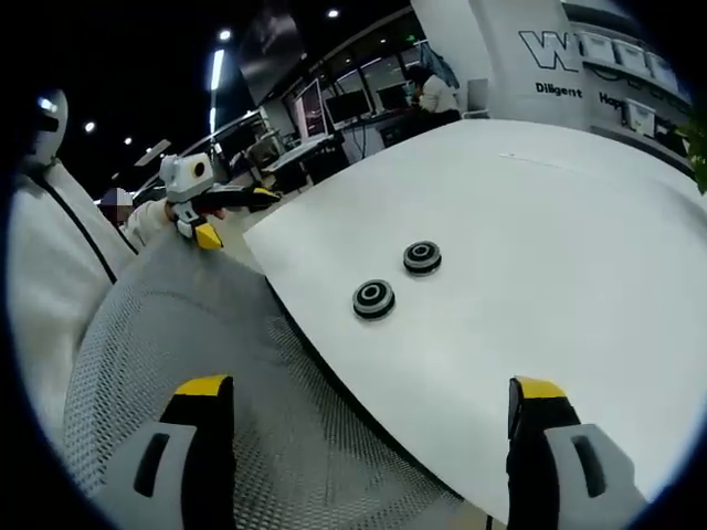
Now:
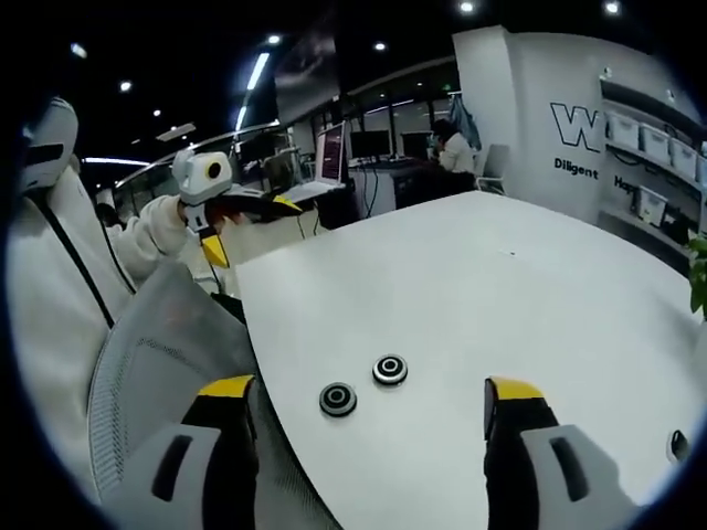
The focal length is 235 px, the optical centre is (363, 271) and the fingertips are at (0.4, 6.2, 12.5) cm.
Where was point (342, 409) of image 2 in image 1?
[379, 305]
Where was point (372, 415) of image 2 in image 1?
[411, 310]
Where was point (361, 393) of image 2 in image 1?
[396, 286]
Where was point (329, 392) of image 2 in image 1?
[362, 291]
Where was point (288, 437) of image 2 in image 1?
[324, 357]
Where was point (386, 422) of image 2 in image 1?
[426, 316]
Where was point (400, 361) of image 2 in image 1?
[431, 246]
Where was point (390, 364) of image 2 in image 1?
[421, 250]
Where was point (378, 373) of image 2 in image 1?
[409, 260]
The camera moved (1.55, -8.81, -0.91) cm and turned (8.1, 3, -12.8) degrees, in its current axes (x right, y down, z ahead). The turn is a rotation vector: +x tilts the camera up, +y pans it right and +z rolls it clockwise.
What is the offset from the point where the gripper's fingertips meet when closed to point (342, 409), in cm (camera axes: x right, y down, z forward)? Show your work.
Same point in image 1: (379, 305)
Lens distortion: too large to triangulate
Depth by eye ≈ 22.7 cm
Right of the camera ≈ -2.3 cm
Down from the camera ≈ 15.3 cm
Offset = (right, down, depth) - fingertips = (-2.3, 15.3, 22.7) - (0.4, 6.2, 12.5) = (-2.7, 9.1, 10.2) cm
Between the fingers? no
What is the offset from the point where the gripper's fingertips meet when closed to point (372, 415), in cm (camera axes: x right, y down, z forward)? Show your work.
Same point in image 1: (411, 310)
Lens distortion: too large to triangulate
Depth by eye ≈ 23.2 cm
Right of the camera ≈ 1.1 cm
Down from the camera ≈ 16.5 cm
Offset = (right, down, depth) - fingertips = (1.1, 16.5, 23.2) - (0.4, 6.2, 12.5) = (0.7, 10.3, 10.7) cm
Between the fingers? no
